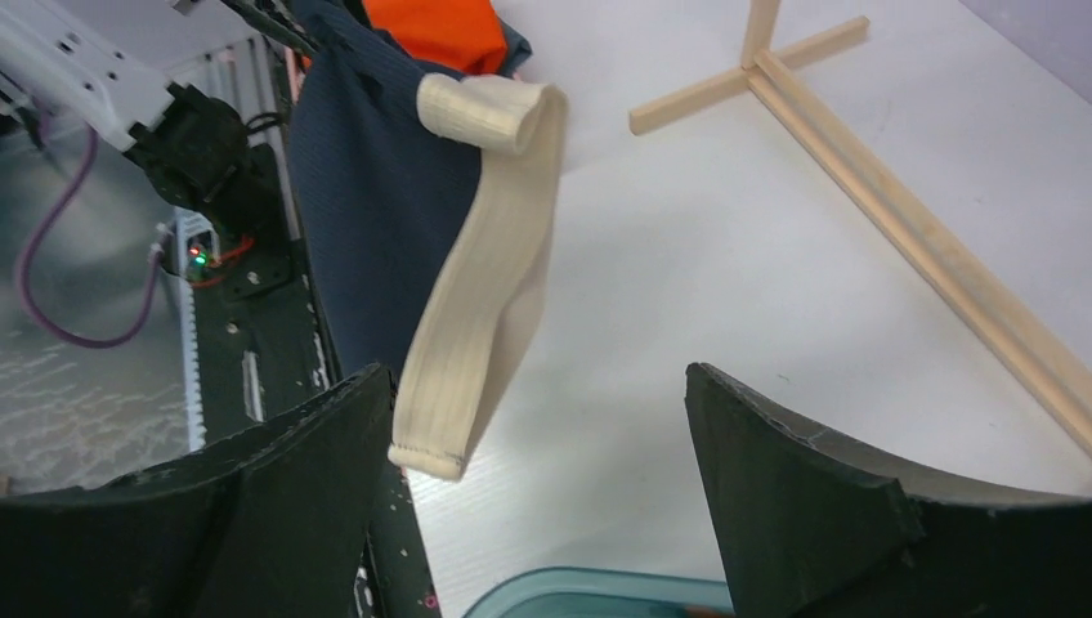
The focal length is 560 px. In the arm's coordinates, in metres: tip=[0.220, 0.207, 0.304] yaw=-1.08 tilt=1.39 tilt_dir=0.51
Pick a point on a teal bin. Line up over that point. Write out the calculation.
Teal bin: at (551, 592)
Where the gripper would land: (591, 526)
Error right in the image ≈ -0.021 m
Error up in the image ≈ -0.046 m
Image right, in the arm's axes = (cos(yaw), sin(yaw)) = (cos(-1.08), sin(-1.08)) = (0.471, -0.882)
Image up, in the arm's axes = (-sin(yaw), cos(yaw)) = (0.882, 0.471)
Move = error right · image right + error up · image up = -0.021 · (0.471, -0.882) + (-0.046) · (0.882, 0.471) = (-0.050, -0.003) m
Goal = tip + move = (0.220, 0.207) + (-0.050, -0.003) = (0.170, 0.204) m
Length of the move = √((-0.050)² + (-0.003)²) = 0.050 m
Lined up already (within 0.02 m)? 0.050 ≥ 0.02, so no
